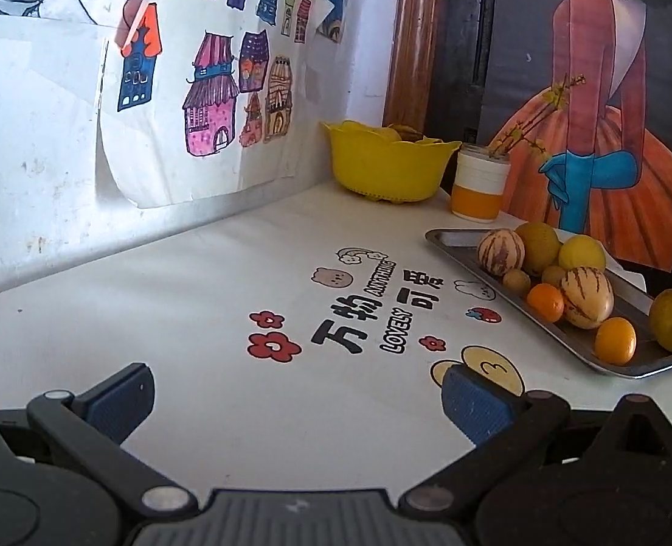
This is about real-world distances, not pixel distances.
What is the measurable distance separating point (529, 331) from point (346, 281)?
14.7cm

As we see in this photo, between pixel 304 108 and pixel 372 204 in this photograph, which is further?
pixel 372 204

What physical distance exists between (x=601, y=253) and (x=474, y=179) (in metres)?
0.238

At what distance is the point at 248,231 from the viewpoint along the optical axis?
409mm

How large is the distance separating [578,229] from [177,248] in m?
0.896

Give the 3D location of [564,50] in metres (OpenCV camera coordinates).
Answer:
(0.500, -0.466, 0.790)

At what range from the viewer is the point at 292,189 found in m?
0.587

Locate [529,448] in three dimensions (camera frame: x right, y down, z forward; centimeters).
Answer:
(3.6, 3.2, 7.3)

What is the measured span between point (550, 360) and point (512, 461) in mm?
239

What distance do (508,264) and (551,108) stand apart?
2.078 ft

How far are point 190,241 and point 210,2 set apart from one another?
198 millimetres

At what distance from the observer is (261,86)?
42.4 centimetres

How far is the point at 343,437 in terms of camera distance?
18.8cm

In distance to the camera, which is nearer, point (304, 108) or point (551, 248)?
point (551, 248)

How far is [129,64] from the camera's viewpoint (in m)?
0.255

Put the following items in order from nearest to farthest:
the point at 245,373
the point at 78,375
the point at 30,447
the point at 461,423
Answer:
the point at 30,447
the point at 461,423
the point at 78,375
the point at 245,373

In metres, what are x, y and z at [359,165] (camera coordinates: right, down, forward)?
(0.033, -0.145, 0.597)

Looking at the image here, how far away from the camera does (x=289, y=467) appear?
166mm

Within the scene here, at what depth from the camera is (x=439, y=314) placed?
0.322 meters

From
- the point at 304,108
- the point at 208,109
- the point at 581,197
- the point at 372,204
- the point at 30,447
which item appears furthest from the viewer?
the point at 581,197

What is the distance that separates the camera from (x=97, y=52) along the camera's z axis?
0.740ft

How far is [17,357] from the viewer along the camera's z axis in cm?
15.2

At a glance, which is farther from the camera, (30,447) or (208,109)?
(208,109)
